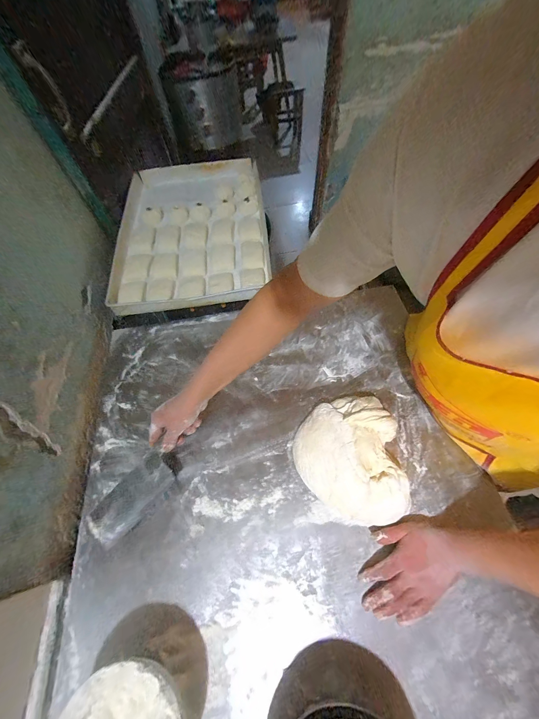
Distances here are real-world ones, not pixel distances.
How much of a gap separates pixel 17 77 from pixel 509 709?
1.31 m

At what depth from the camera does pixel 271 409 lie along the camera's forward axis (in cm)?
57.0

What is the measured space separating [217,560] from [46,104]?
3.292 feet

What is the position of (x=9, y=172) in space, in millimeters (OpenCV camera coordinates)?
(-518, -373, 512)

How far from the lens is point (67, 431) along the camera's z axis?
522 millimetres

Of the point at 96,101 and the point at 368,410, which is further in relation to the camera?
the point at 96,101

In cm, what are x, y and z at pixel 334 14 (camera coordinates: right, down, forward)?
(24.7, -131.1, 97.7)

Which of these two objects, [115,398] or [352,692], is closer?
[352,692]

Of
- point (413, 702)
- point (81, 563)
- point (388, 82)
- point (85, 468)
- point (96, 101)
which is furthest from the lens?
point (388, 82)

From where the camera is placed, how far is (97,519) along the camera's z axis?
48.6 centimetres

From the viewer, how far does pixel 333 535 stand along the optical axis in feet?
1.49

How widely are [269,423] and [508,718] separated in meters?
0.52

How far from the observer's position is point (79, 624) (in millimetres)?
418

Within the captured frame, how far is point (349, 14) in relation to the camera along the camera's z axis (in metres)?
0.92

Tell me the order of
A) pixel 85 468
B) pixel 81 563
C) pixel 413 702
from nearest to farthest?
pixel 413 702, pixel 81 563, pixel 85 468

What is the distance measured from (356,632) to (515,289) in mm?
518

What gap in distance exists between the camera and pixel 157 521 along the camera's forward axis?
1.571 feet

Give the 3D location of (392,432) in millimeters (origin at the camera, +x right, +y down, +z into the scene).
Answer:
(228, 134, 474)

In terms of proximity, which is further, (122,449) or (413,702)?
(122,449)

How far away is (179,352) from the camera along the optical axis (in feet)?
2.14

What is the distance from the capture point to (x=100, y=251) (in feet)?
2.49

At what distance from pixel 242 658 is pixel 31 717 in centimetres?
30.0

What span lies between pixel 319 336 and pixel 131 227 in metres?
0.69
